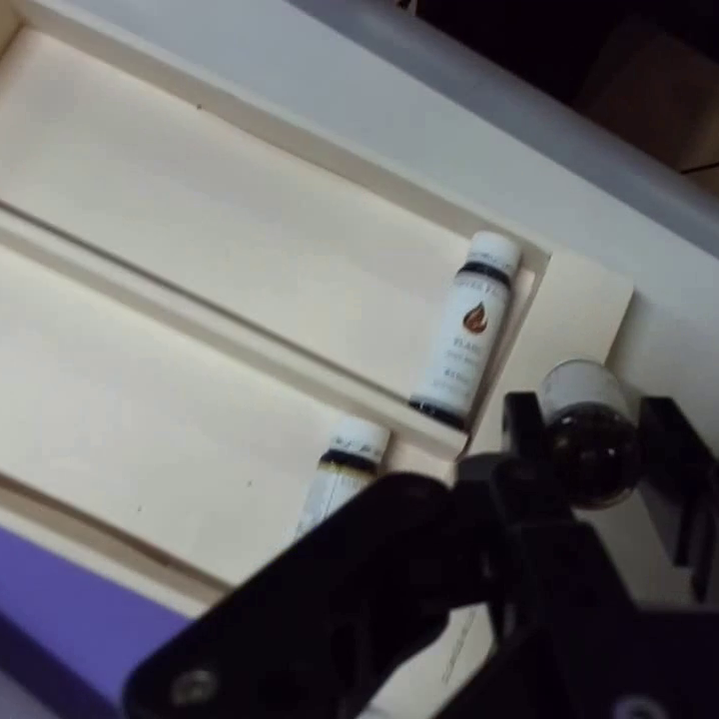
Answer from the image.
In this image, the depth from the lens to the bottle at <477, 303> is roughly 29.1cm.
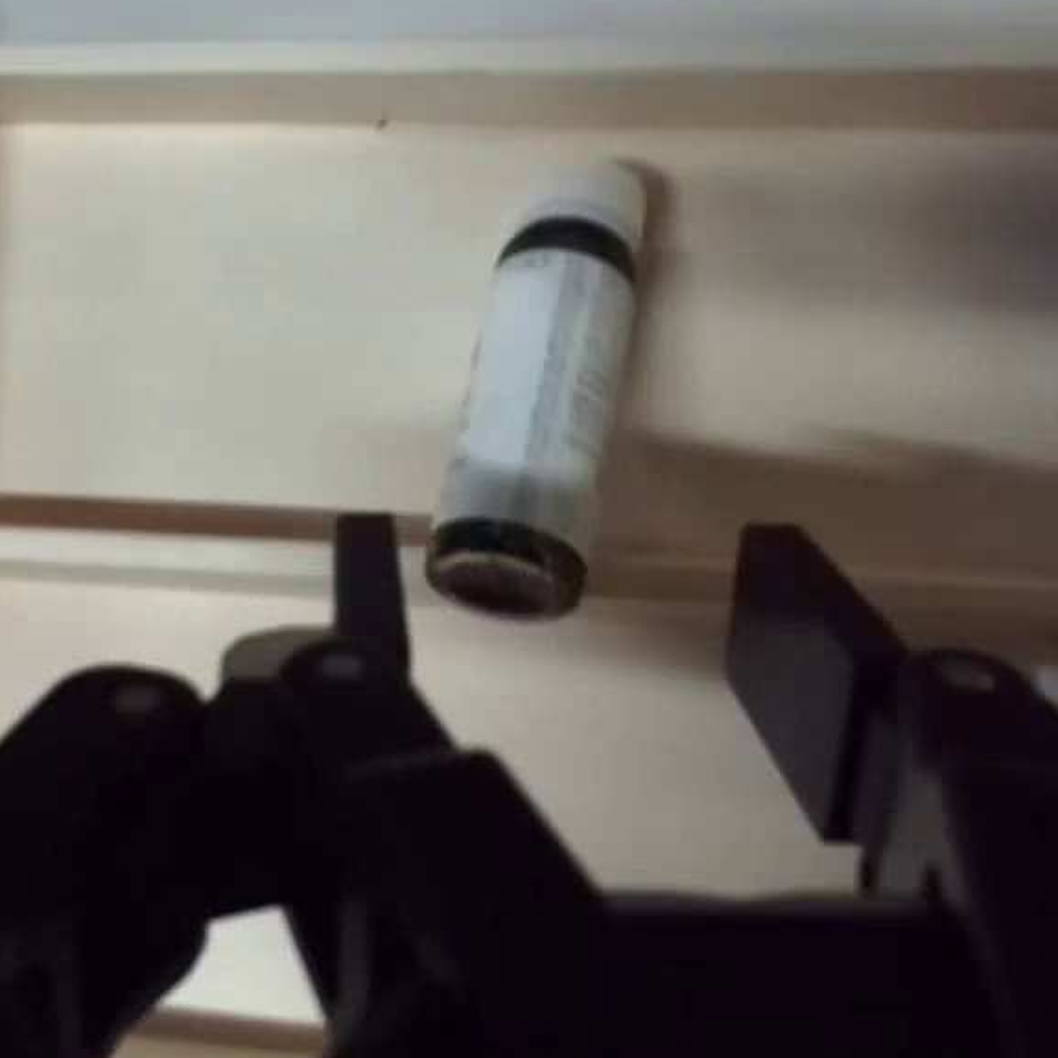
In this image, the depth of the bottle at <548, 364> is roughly 21.7cm.
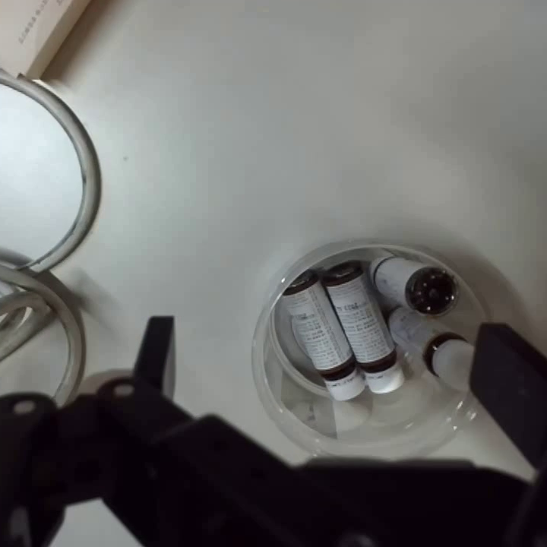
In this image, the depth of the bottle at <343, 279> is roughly 32.0cm.
